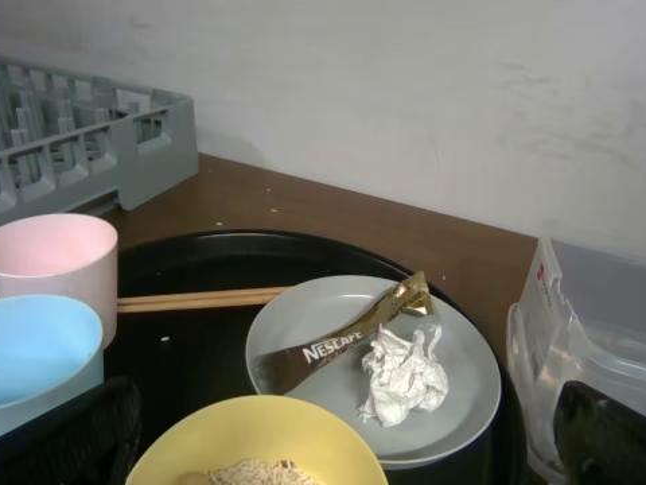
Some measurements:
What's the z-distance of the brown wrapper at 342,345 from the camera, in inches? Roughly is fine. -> Looks like 12 inches.
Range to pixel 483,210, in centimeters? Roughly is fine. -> About 60 centimeters from the camera.
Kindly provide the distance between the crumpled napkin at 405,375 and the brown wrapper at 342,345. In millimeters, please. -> Close to 49 millimeters.
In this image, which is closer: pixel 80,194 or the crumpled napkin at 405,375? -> The crumpled napkin at 405,375, by the look of it.
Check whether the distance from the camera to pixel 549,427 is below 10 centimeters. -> no
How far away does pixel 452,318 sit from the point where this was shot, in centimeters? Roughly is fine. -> It's 37 centimeters away.
